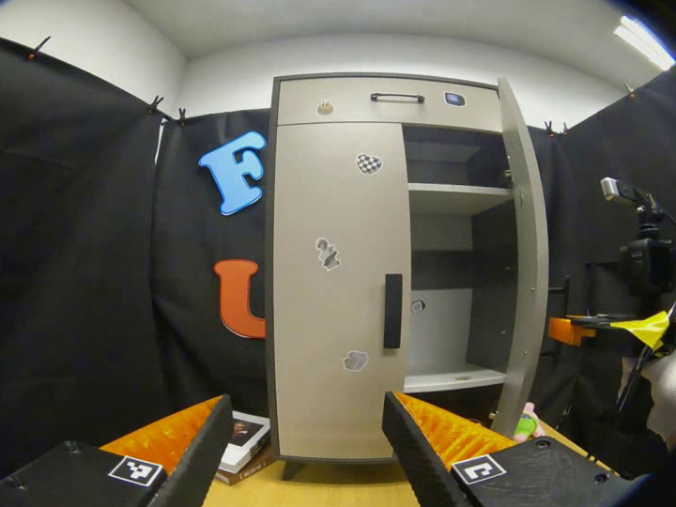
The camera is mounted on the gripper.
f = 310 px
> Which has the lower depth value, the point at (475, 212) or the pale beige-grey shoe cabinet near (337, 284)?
the pale beige-grey shoe cabinet near (337, 284)
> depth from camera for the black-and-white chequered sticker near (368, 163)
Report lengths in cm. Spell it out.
fifty-three centimetres
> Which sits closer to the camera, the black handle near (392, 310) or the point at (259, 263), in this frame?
the black handle near (392, 310)
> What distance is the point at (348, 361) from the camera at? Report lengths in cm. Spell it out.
fifty-one centimetres
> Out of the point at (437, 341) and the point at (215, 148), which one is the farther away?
the point at (215, 148)
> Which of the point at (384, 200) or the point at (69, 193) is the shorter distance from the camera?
the point at (384, 200)
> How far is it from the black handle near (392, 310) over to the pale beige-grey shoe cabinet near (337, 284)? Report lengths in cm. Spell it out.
eleven centimetres
